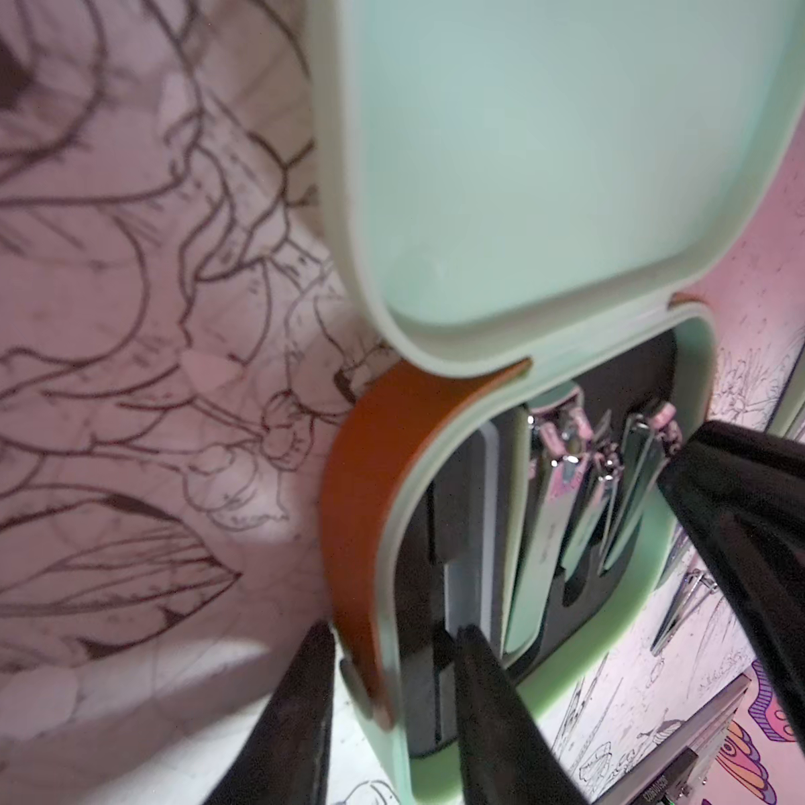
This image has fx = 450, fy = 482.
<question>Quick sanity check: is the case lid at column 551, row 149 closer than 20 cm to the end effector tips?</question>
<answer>yep</answer>
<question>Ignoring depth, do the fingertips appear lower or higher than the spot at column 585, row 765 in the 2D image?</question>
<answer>higher</answer>
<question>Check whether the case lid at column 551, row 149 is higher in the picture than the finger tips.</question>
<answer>yep</answer>
